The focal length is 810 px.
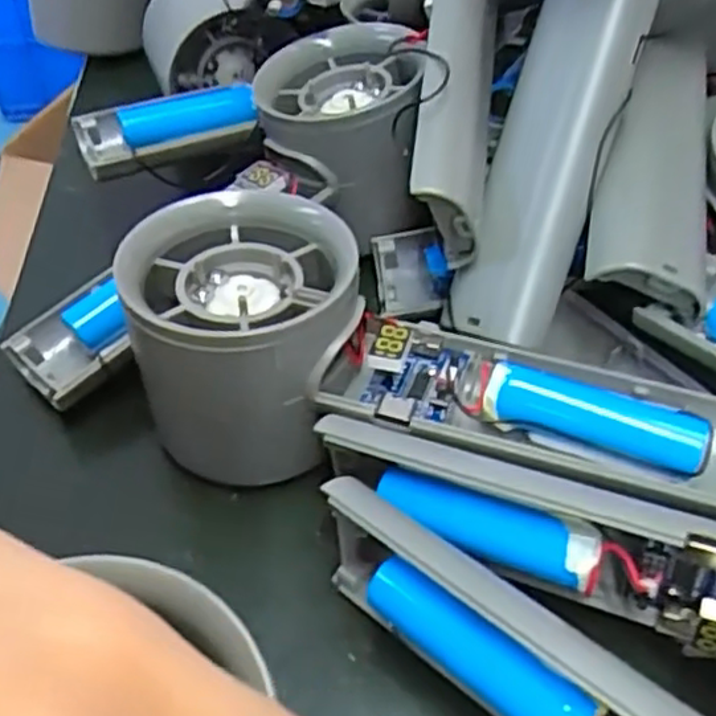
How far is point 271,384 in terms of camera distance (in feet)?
0.612

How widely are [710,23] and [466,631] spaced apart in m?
0.197

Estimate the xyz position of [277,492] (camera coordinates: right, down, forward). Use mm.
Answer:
(-21, 36, 214)

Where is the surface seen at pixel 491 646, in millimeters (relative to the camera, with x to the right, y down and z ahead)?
(26, 56, 154)

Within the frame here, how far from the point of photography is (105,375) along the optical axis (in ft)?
0.751

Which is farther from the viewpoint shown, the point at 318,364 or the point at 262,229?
the point at 262,229

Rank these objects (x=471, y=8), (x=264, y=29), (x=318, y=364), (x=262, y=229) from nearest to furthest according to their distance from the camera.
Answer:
(x=318, y=364) < (x=262, y=229) < (x=471, y=8) < (x=264, y=29)

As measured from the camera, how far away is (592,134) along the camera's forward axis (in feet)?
0.728

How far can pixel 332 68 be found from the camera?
275 mm

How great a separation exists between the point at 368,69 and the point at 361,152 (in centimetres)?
3.8

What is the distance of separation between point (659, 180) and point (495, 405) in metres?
0.085

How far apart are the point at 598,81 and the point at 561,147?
20 mm

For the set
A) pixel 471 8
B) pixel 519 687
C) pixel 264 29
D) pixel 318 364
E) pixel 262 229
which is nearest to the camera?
pixel 519 687

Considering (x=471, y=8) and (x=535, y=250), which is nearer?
(x=535, y=250)

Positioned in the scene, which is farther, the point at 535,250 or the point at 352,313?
the point at 535,250

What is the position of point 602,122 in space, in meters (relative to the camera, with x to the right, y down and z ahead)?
(0.066, -0.064, 0.222)

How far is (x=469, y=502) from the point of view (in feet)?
0.589

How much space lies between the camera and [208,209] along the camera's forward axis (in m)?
0.215

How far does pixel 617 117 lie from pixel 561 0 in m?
0.040

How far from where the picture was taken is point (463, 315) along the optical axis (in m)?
0.229

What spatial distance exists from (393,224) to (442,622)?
0.470 ft

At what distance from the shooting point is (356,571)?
0.189m

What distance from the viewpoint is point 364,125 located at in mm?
242
